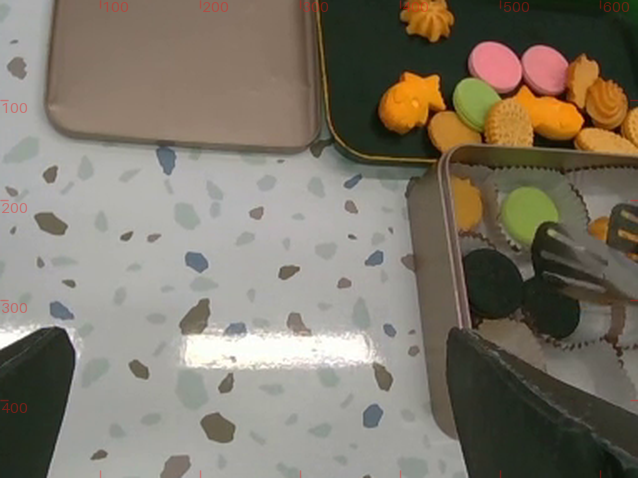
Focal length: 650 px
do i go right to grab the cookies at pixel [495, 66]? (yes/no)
Yes.
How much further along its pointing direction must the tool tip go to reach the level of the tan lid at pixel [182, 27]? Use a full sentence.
In the gripper's forward direction, the gap from the tips to the tan lid at pixel [182, 27] measures 34.3 cm.
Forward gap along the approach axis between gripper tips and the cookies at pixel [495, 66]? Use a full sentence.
Projected onto the approach axis, the distance from the fingertips to the cookies at pixel [495, 66] comes to 35.6 cm.
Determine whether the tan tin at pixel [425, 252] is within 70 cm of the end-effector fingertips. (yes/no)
Yes.
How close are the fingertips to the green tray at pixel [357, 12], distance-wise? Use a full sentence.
The green tray at pixel [357, 12] is located 41.7 cm from the end effector's fingertips.
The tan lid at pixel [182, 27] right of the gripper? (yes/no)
No.
